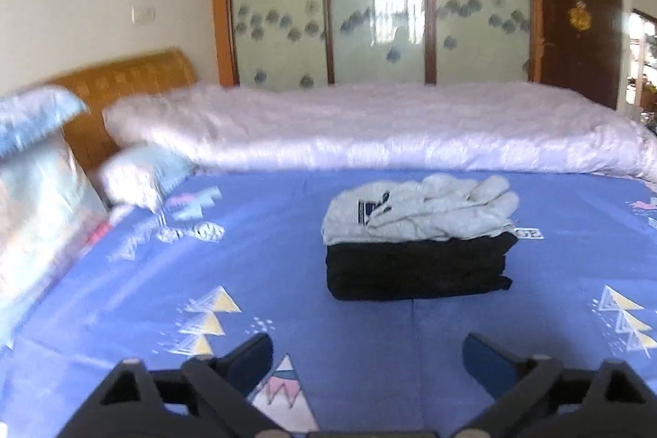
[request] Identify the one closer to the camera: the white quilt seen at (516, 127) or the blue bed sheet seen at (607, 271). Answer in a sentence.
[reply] Comparing the white quilt seen at (516, 127) and the blue bed sheet seen at (607, 271), the smaller distance from the camera belongs to the blue bed sheet.
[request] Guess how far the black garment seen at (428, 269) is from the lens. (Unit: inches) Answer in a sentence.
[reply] Seen from the camera, the black garment seen at (428, 269) lies at a depth of 16.2 in.
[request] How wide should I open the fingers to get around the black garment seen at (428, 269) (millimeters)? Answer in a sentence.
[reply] Edge to edge, the black garment seen at (428, 269) spans 72 mm.
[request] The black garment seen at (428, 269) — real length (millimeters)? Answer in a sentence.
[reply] The maximum extent of the black garment seen at (428, 269) is roughly 240 mm.
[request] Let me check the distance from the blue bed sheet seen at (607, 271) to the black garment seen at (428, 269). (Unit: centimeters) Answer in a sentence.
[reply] Measured point to point, the blue bed sheet seen at (607, 271) and the black garment seen at (428, 269) are 31.4 cm apart.
